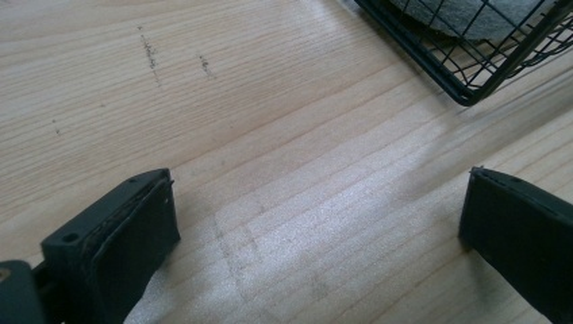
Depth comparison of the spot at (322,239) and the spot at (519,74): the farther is the spot at (519,74).
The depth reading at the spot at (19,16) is 0.144 m.
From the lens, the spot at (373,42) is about 0.137 m away.
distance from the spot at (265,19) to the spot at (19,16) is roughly 0.121 m
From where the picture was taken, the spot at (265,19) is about 0.145 m away.
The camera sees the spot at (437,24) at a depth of 0.128 m.
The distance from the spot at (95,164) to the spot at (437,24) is 0.152 m.
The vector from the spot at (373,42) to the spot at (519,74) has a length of 0.064 m.
